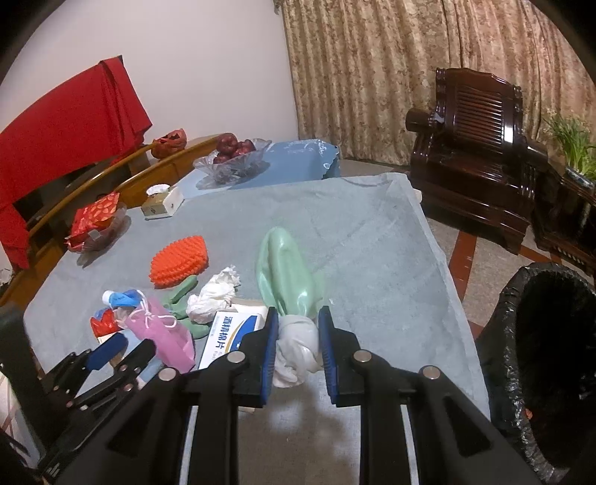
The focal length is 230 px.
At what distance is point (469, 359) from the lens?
16.4 centimetres

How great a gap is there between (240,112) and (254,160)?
1.583 metres

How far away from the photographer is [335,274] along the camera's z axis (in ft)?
1.007

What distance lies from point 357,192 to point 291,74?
2423 mm

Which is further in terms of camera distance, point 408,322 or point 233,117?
point 233,117

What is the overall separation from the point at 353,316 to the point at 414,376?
189 millimetres

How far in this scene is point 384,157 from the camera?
1990 millimetres

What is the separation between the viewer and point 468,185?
36.33 inches

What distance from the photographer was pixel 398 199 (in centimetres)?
39.1

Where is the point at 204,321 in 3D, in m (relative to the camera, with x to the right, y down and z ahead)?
(-0.116, 0.083, 0.260)

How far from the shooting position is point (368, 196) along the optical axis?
1.450ft

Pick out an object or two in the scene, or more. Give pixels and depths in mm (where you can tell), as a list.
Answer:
- green rubber glove [285, 272]: 140 mm
- dark wooden armchair [473, 149]: 1139 mm
- black-lined trash bin [551, 358]

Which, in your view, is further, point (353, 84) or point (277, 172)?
point (353, 84)

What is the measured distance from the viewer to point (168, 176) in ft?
3.853

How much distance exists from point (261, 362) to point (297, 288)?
0.202ft

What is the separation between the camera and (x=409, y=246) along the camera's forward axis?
0.309 m

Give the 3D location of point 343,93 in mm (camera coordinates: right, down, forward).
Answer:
(442, -1569, 1812)
